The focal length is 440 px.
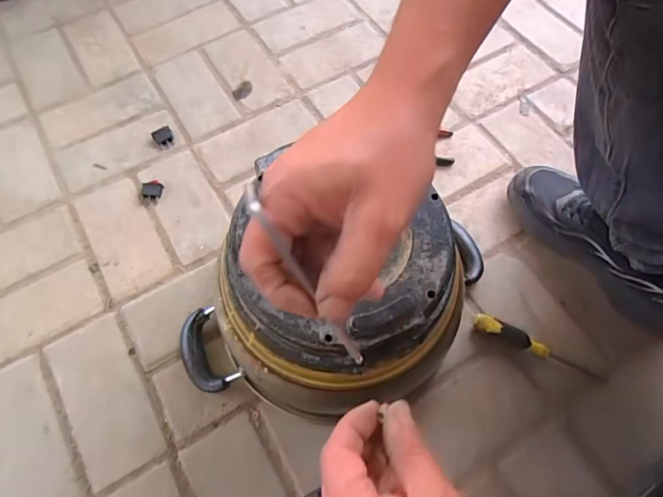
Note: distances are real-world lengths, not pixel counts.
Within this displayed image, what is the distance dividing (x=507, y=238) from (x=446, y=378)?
0.219 m

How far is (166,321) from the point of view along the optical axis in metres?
0.562

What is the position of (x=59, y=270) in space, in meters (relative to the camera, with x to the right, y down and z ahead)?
(-0.373, 0.030, 0.599)

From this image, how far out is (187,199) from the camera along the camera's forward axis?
644mm

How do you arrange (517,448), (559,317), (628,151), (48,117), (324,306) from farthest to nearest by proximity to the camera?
(48,117) > (559,317) > (517,448) > (628,151) > (324,306)

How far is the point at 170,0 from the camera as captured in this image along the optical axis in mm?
846

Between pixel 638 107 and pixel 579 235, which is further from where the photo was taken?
pixel 579 235

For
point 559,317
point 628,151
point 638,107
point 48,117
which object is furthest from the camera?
point 48,117

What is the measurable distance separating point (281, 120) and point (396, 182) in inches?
22.15

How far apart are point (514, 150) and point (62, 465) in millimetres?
737

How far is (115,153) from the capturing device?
0.683m

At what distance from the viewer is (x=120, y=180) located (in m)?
0.664

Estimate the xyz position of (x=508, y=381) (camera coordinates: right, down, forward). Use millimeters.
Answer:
(214, 161, 528)

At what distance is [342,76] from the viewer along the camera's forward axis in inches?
29.57

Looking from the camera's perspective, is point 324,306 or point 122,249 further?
point 122,249

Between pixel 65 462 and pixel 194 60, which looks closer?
pixel 65 462

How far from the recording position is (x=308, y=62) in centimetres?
76.3

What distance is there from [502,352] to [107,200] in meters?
0.586

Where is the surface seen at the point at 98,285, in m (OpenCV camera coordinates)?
(-0.314, 0.050, 0.590)

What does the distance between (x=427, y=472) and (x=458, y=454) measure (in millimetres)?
302

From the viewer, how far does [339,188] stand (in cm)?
19.2

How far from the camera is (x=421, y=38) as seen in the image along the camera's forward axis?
20.2cm

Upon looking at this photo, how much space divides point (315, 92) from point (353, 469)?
63.5 centimetres
